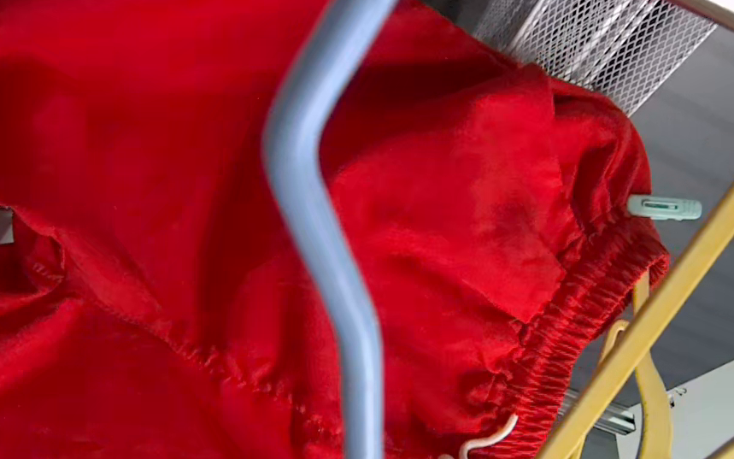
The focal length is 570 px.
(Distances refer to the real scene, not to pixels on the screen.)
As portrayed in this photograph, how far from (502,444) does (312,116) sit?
340mm

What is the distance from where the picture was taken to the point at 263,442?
0.338m

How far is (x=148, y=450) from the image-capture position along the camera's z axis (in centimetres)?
31.4

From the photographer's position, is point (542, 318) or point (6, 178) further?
point (542, 318)

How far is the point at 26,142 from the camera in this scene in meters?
0.284

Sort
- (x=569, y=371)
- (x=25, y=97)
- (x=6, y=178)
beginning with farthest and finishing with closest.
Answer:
(x=569, y=371) > (x=25, y=97) > (x=6, y=178)

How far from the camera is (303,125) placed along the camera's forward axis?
0.067 meters

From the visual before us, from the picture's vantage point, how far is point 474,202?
33.6 cm

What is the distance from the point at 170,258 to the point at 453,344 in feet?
0.581

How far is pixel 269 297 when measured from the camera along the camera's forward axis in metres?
0.325

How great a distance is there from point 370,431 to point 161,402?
275 mm

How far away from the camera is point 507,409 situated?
1.183 feet

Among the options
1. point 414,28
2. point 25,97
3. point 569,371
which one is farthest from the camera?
point 569,371

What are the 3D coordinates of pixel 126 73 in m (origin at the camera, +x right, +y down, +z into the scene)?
(-0.138, -0.084, 0.326)

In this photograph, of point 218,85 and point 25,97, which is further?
point 218,85

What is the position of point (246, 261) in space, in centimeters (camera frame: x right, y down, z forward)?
(-6.9, 1.7, 32.9)

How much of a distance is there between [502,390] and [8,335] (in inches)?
10.96

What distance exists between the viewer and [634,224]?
1.250ft

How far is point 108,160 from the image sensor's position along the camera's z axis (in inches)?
12.71

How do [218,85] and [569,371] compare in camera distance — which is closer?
[218,85]

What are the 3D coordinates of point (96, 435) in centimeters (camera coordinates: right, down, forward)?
(-14.6, 10.4, 31.1)

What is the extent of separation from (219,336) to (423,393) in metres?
0.127
